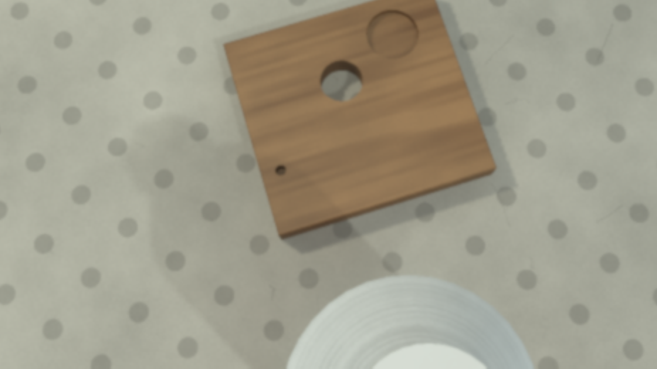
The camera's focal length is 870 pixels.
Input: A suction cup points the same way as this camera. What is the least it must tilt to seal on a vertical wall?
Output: 80°
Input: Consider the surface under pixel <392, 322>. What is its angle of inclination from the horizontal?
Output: 62°
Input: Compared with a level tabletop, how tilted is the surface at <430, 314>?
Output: 62°
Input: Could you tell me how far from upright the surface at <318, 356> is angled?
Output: 28°
